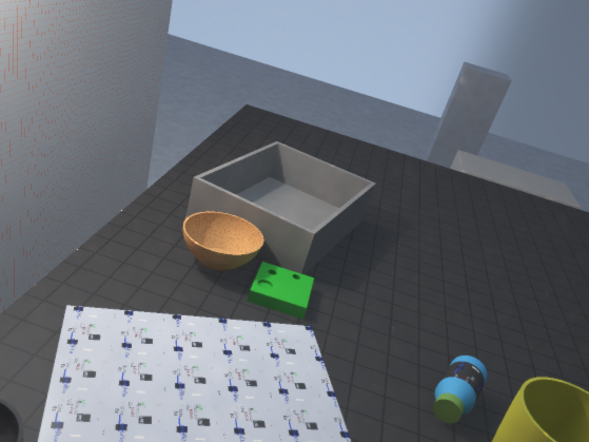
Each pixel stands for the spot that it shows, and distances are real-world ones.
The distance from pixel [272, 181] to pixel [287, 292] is 0.375 meters.
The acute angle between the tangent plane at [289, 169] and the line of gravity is 0 degrees.
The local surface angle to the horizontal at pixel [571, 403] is 87 degrees.
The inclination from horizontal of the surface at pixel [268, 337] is 0 degrees.
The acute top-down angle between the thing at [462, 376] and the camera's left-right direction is 59 degrees.
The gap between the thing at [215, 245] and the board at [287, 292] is 0.016 meters.
